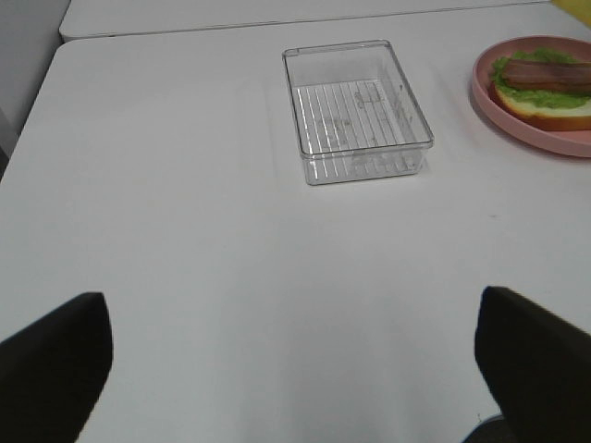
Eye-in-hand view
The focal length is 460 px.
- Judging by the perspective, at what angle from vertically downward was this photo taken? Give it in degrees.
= 38
